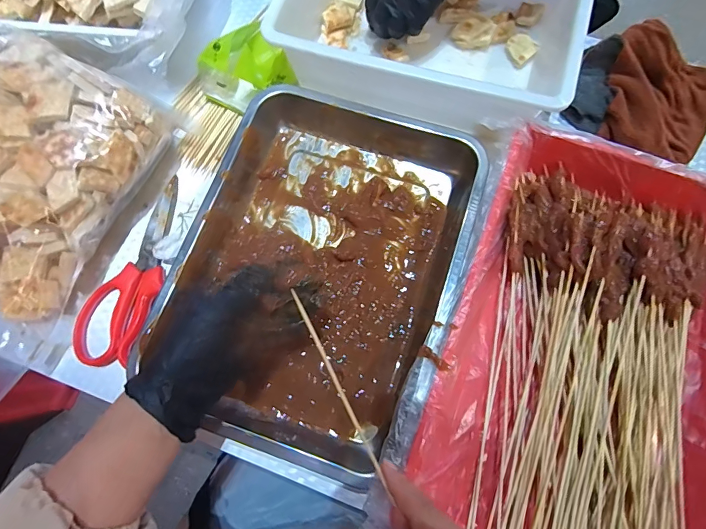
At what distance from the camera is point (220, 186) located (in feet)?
1.361

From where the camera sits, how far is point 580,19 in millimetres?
404

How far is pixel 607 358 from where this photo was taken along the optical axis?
343 mm

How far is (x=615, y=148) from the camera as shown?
39.5 cm

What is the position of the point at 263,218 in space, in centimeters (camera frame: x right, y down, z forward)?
(-9.9, -5.2, 45.0)

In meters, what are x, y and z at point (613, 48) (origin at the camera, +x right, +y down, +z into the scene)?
(0.283, -0.235, 0.438)

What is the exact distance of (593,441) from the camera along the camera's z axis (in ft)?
1.082

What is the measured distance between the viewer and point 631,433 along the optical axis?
13.04 inches

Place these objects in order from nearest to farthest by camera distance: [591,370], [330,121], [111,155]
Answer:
[591,370] → [111,155] → [330,121]

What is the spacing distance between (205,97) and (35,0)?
197mm

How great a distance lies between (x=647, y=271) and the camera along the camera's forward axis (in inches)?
13.47

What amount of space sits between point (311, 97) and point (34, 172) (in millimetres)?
276

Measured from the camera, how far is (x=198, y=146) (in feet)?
1.571

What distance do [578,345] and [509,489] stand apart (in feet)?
0.447

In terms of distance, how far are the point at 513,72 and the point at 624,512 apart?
468mm

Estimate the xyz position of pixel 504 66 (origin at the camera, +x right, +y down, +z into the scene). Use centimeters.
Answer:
(18.8, -24.7, 50.2)

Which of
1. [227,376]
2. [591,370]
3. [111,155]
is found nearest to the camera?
[227,376]

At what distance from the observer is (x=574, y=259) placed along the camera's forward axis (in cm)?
36.0

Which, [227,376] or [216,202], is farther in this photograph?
[216,202]

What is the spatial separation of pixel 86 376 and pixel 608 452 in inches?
19.23

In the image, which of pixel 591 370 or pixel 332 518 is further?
pixel 332 518

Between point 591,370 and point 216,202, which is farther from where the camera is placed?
point 216,202

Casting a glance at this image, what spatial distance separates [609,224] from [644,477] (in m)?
0.208
